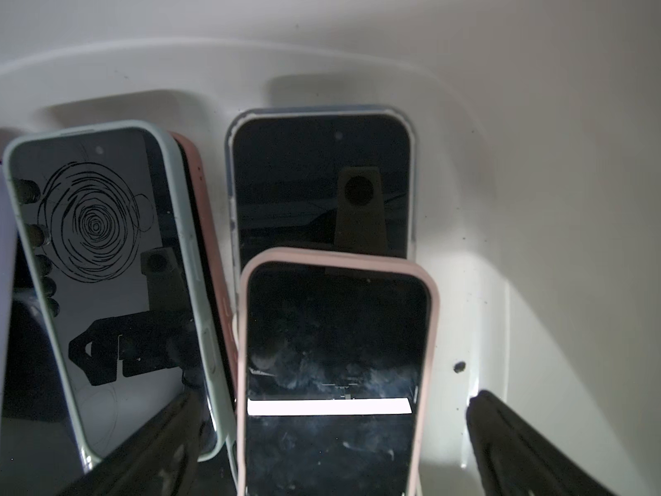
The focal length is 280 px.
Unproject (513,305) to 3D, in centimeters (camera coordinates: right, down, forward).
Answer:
(9.7, 2.8, 14.4)

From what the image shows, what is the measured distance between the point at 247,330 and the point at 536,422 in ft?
0.555

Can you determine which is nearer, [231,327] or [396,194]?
[396,194]

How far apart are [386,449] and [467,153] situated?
0.130 m

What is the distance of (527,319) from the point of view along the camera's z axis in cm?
14.6

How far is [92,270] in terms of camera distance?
0.129 m

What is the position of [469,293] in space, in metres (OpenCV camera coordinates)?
(0.074, 0.022, 0.144)

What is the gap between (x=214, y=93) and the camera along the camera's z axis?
134mm

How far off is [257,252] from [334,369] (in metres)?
0.053

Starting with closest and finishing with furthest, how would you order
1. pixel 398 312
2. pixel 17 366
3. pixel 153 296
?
pixel 398 312
pixel 153 296
pixel 17 366

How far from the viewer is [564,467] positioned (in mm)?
62

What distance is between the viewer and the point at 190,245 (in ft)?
0.420

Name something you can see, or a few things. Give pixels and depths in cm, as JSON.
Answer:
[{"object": "pink-cased phone", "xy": [334, 366], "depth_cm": 10.8}]

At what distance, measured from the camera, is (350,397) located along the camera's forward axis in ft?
0.360

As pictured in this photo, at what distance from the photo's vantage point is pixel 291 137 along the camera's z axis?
0.106 m

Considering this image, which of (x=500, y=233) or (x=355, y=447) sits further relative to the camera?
(x=500, y=233)

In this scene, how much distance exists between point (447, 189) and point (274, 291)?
0.313 feet

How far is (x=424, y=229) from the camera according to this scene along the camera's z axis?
141 millimetres
